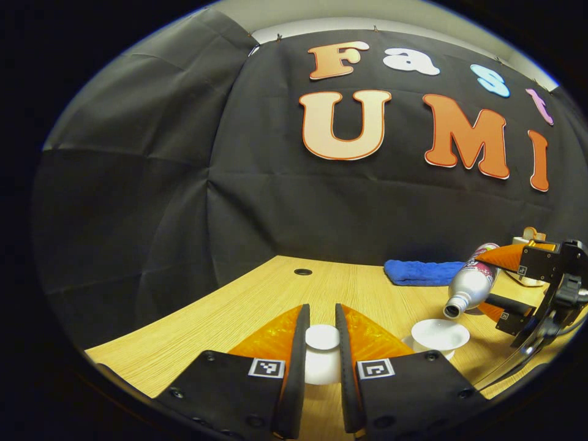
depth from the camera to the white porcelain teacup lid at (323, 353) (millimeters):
82
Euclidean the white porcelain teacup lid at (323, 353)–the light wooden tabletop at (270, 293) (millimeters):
371
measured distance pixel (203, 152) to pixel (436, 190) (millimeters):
813
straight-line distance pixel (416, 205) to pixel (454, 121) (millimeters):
387
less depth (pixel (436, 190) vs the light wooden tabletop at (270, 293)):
light wooden tabletop at (270, 293)
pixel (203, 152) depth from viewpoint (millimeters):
616
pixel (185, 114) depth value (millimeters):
502
